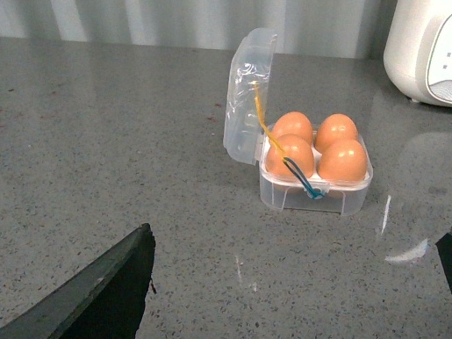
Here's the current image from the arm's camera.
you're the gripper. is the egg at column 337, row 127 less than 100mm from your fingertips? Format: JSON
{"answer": false}
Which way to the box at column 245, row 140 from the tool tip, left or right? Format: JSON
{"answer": "left"}
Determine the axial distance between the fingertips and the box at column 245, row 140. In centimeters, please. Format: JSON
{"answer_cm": 18.8}
